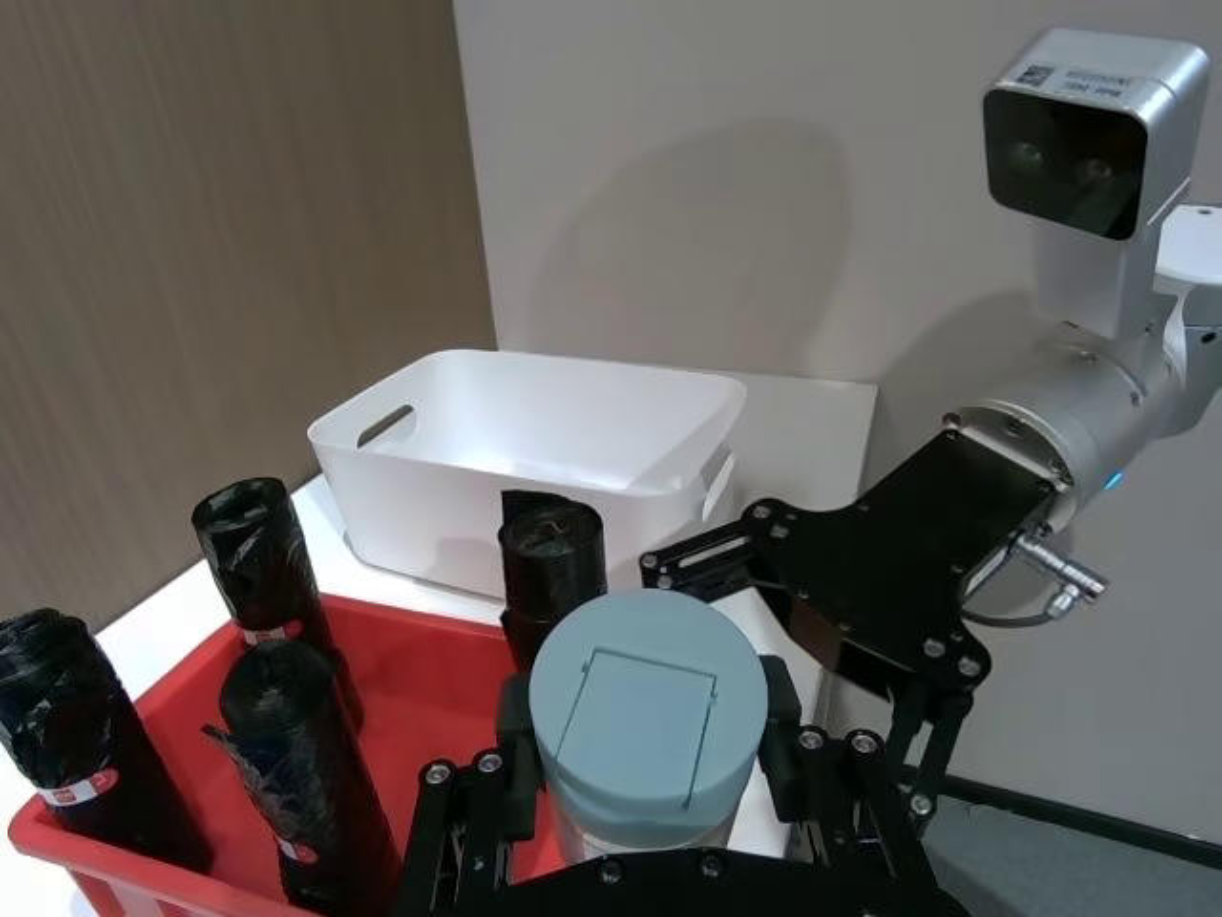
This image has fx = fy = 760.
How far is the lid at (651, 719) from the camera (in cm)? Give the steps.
Real span ≈ 4.9 cm
Opposite edges: (532, 729), (766, 710)
Span in the image = sqrt((766 - 532)^2 + (729 - 710)^2) = 235 px
Depth = focal length * real span / span in the image = 760 * 4.9 / 235 = 15.8 cm
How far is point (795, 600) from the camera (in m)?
0.233
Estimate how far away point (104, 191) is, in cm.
50.6
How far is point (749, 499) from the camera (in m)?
0.668
